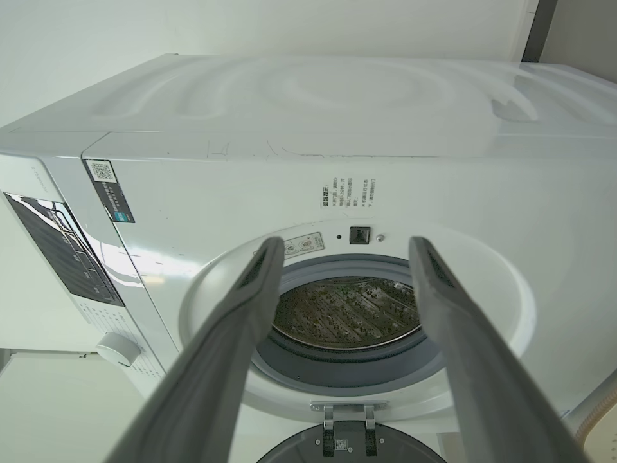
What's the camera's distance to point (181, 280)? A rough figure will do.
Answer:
About 367mm.
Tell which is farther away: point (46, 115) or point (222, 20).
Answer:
Point (222, 20).
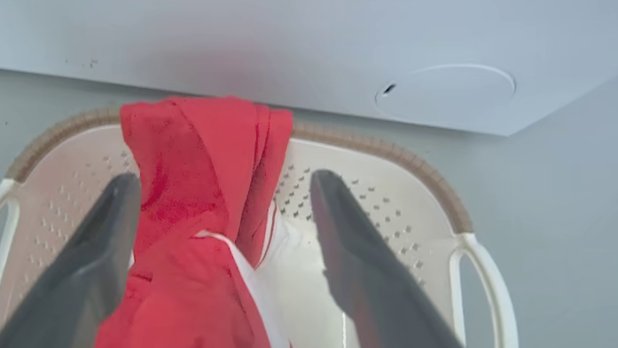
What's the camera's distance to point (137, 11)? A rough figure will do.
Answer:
About 304mm.
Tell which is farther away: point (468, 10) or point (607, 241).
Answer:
Point (607, 241).
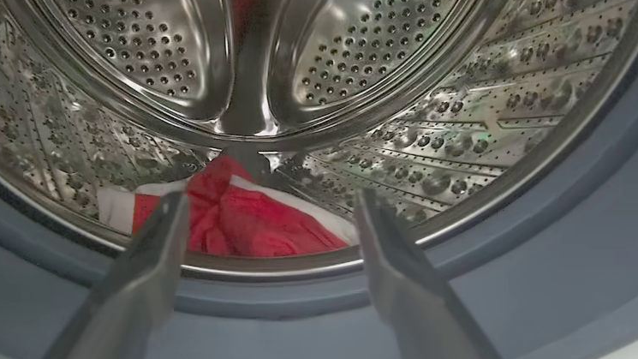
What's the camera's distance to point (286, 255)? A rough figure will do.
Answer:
About 287mm.
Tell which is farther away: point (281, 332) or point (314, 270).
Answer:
Point (314, 270).
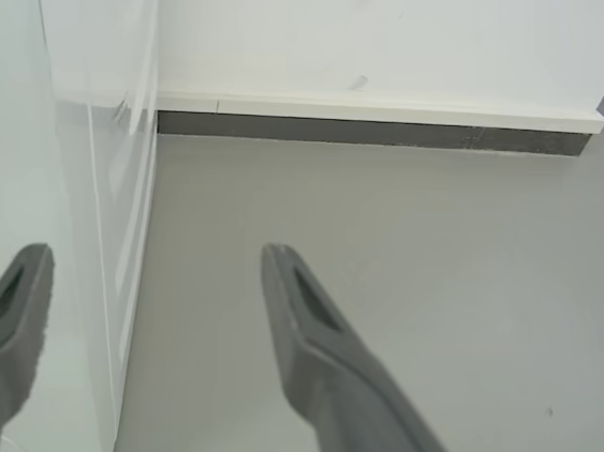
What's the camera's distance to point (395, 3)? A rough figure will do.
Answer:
About 770mm.
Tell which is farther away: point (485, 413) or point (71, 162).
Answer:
Point (485, 413).
